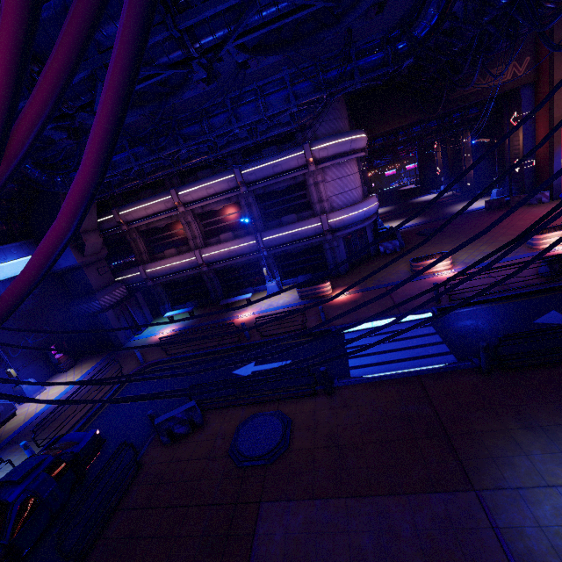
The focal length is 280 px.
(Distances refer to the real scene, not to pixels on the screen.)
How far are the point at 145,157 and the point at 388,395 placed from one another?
13920 millimetres

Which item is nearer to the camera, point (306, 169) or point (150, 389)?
point (150, 389)

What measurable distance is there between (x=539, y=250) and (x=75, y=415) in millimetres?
25172

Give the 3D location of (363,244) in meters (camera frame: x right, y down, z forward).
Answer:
(6.55, -2.91, 22.41)

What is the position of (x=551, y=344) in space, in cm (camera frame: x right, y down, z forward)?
(911, 215, 948)

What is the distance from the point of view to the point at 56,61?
4.49 ft

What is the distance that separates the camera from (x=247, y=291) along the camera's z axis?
22.9m

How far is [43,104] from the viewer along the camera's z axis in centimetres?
146

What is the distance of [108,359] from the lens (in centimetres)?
1891

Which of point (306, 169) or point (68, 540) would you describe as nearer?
point (68, 540)

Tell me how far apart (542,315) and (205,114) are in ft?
52.2

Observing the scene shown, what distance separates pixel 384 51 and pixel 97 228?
2190 centimetres

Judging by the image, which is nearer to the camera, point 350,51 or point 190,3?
point 190,3

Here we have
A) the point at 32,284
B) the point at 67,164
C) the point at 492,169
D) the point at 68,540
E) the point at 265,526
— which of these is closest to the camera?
the point at 32,284

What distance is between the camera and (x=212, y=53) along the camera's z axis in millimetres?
4613

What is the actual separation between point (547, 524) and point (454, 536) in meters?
1.69

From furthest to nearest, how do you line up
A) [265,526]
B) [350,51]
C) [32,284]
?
[350,51] → [265,526] → [32,284]

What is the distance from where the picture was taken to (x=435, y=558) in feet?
17.4

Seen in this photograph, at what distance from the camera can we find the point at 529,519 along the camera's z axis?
5426mm

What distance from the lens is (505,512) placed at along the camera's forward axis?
5625 mm

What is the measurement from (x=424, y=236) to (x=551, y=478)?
20.8 metres

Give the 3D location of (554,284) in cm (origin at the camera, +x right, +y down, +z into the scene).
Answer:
(1196, 13, 1229)

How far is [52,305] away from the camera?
20.0 meters
